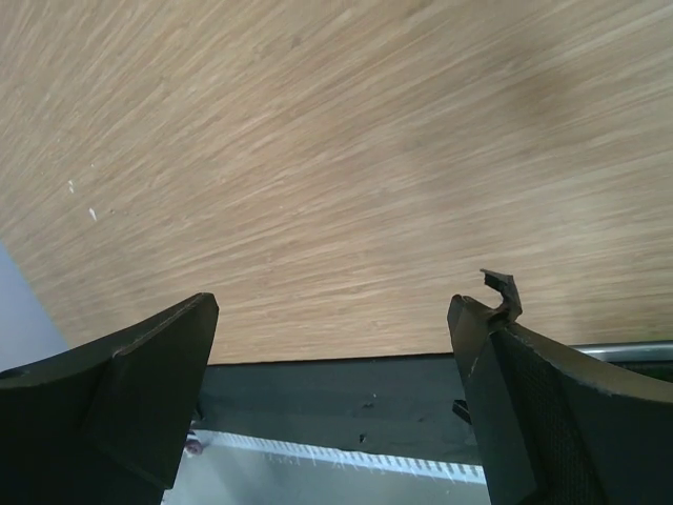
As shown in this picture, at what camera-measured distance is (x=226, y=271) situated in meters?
0.409

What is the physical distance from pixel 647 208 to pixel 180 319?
8.92 inches

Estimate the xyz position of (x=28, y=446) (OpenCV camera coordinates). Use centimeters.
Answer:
(-4.7, 2.9, 6.1)

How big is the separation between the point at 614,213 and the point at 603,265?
32 millimetres

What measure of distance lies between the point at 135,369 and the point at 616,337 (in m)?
0.261

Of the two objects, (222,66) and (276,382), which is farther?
(276,382)

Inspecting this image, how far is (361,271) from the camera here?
322 millimetres

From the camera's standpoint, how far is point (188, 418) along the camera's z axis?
4.89 inches

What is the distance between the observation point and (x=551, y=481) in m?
0.080

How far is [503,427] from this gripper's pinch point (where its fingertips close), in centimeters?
7.0

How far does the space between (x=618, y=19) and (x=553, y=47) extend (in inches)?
1.05

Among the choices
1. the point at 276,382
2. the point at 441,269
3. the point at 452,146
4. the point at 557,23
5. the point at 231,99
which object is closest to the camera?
the point at 557,23

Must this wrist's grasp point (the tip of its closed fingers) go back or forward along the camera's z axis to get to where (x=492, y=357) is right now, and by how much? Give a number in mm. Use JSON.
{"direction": "back", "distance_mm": 40}

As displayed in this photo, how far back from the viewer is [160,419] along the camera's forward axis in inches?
4.10

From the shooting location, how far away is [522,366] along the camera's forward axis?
0.093 meters

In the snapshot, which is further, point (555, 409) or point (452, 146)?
point (452, 146)

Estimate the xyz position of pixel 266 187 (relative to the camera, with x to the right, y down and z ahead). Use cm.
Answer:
(-5.8, -5.2, 33.5)

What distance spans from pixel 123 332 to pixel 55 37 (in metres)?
0.427

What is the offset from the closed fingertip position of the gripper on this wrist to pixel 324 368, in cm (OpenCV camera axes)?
(-1.0, 9.3, 24.2)

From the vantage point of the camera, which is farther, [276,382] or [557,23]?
[276,382]

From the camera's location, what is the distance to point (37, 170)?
1.709ft

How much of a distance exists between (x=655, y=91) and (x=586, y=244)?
8.2cm

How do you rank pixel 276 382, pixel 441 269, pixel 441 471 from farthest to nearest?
pixel 276 382 → pixel 441 471 → pixel 441 269

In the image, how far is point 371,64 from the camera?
25.0 cm

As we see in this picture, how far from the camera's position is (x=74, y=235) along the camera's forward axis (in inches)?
21.42

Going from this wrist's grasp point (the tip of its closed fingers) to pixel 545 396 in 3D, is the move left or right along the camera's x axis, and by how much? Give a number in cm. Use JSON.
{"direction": "right", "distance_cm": 4.4}

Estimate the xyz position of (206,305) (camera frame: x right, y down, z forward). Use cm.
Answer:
(-4.4, 1.8, 13.8)
